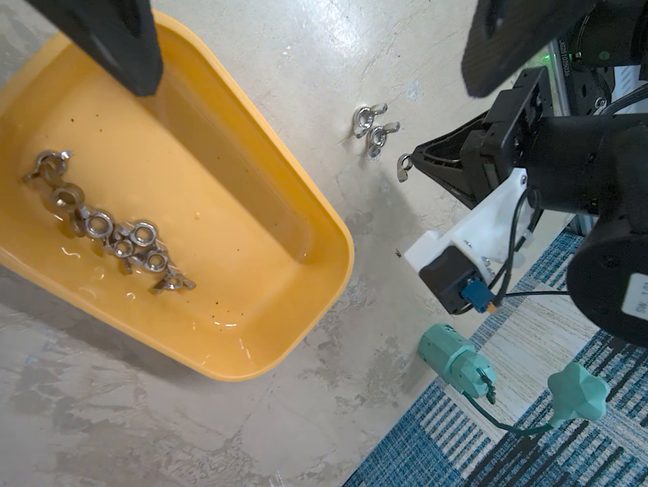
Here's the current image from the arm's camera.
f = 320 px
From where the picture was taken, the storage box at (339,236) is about 291 millimetres away.
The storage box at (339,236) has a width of 168 millimetres.
